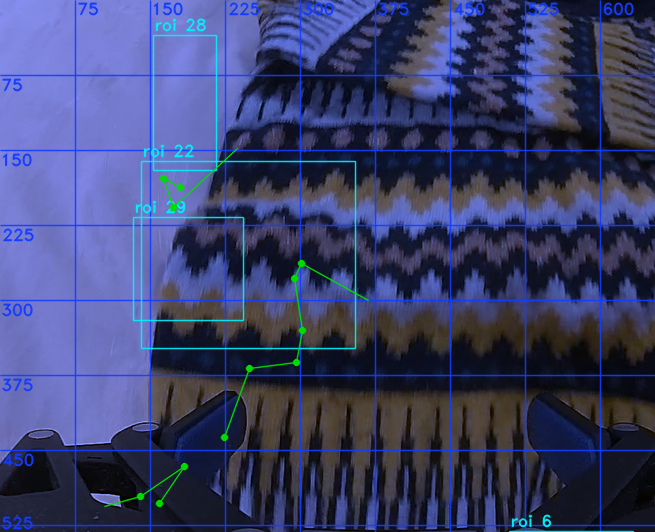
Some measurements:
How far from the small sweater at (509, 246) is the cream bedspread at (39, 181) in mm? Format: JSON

{"result_mm": 248}

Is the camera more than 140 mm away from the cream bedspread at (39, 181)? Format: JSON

{"result": true}

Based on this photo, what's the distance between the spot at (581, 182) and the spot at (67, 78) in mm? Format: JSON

{"result_mm": 312}

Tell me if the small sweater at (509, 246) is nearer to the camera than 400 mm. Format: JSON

{"result": true}

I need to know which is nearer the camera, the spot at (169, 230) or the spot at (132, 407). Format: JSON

{"result": "spot at (132, 407)"}

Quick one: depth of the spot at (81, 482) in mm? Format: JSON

{"result_mm": 72}

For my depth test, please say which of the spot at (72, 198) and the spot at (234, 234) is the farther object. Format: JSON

{"result": "spot at (72, 198)"}

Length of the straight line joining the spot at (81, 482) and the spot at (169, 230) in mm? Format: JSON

{"result_mm": 156}

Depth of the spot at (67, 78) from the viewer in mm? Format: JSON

{"result_mm": 267}

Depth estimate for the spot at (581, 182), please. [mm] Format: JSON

{"result_mm": 194}

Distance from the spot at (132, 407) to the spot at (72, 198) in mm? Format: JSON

{"result_mm": 118}

